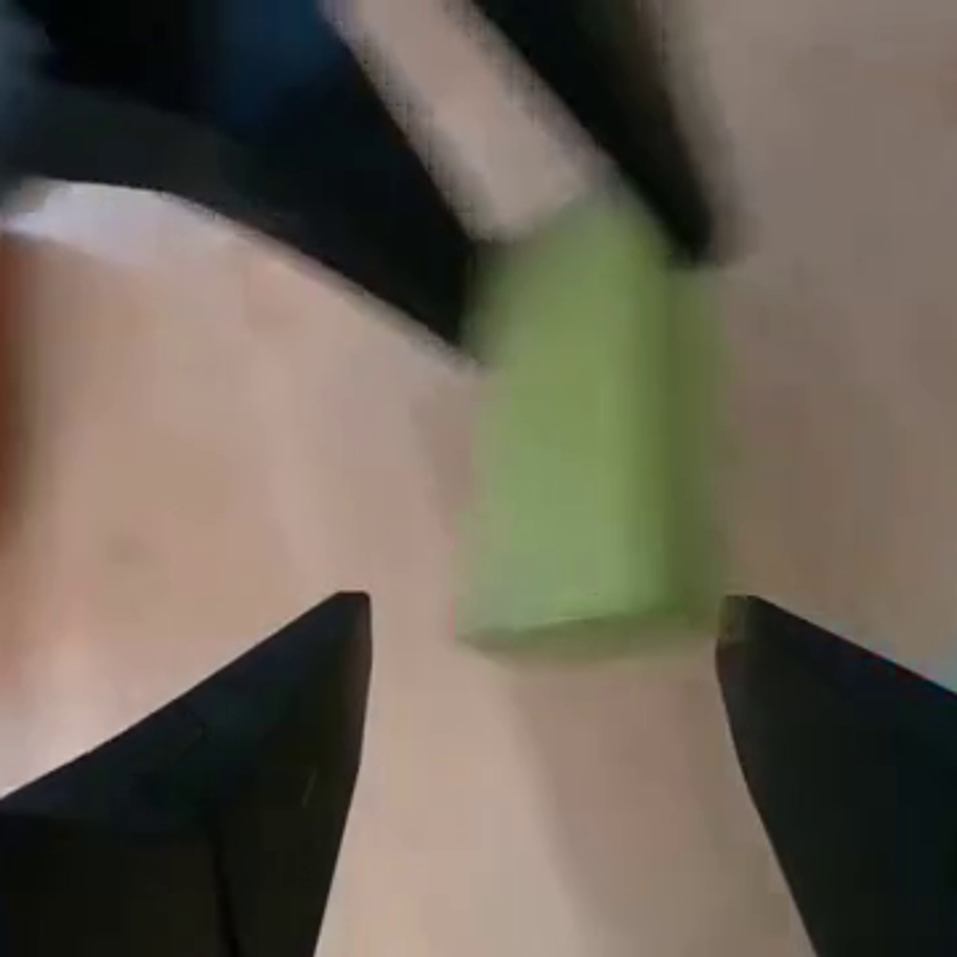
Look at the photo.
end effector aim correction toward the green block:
0.2 cm to the right / 1.3 cm up
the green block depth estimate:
9.4 cm
